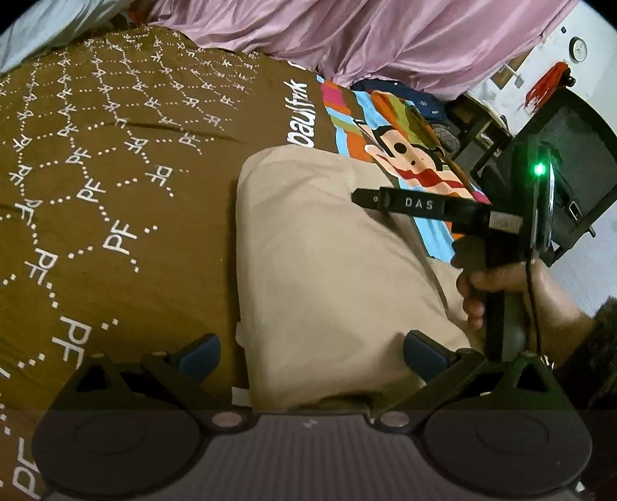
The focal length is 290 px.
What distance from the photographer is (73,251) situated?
6.41 inches

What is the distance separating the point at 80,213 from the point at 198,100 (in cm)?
32.2

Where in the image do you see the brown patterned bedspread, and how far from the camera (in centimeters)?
(96, 174), 21.5 centimeters

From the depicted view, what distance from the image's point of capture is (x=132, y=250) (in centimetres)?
19.3

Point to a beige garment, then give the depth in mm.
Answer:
(327, 270), 174 mm

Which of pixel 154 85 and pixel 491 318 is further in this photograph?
pixel 154 85

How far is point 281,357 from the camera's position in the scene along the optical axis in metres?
0.146

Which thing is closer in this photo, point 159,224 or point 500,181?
point 159,224

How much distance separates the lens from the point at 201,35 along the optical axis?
22.60 inches

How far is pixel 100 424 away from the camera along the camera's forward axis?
0.046m

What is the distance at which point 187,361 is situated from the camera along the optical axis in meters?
0.103

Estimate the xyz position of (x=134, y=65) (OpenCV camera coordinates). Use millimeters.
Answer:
(-353, -405, 379)

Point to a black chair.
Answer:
(567,162)

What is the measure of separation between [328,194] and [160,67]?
0.503 meters

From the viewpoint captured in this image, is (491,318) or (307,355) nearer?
(307,355)

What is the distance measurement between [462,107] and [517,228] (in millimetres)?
1329

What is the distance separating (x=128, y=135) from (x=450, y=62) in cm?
147.8

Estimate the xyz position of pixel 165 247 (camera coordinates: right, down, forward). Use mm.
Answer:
(-119, -17, 211)

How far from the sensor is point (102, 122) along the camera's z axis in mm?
259

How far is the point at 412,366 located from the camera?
0.131m
